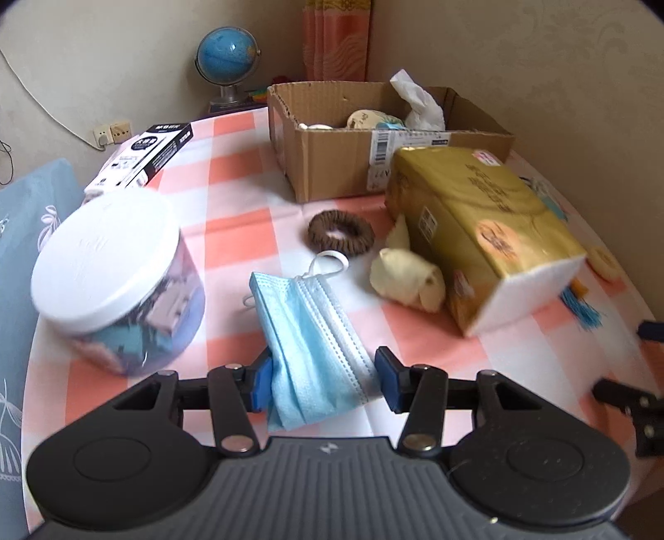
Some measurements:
Would a small pan to the right move the jar closer to the edge of the picture?
=> yes
A person faces the camera. To push the brown scrunchie toward the jar, which way should they slide it, their left or right?
=> right
If a flash went off at the camera, which object would its light reach last, the brown scrunchie or the jar?
=> the brown scrunchie
If a photographer sorted just the brown scrunchie and the jar into near and far layers, would the brown scrunchie go in the background or the foreground?
=> the background
